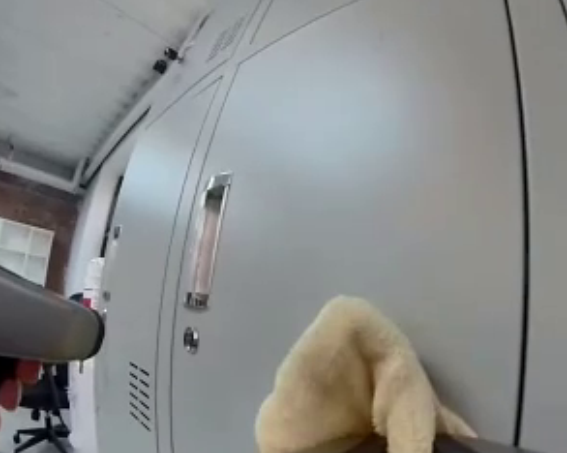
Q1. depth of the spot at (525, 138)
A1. 9.4 centimeters.

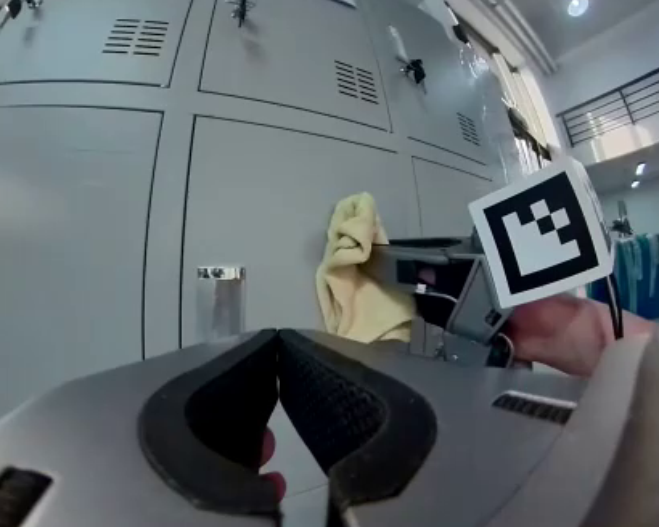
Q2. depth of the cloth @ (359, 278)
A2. 25.0 centimeters.

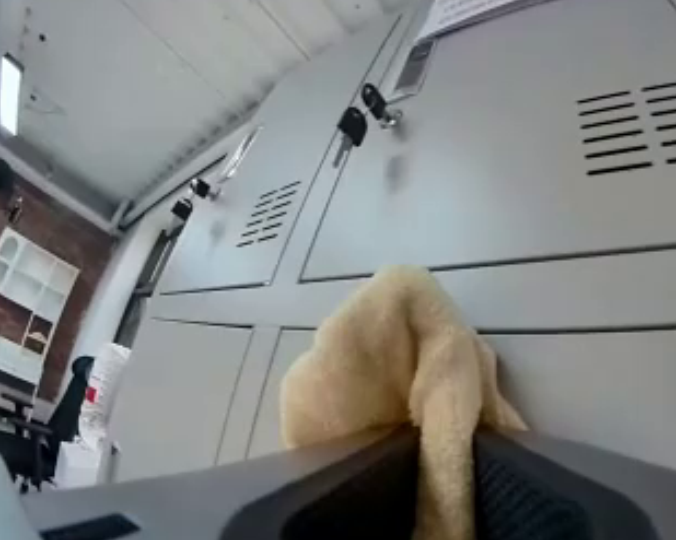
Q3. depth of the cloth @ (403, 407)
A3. 10.6 centimeters.

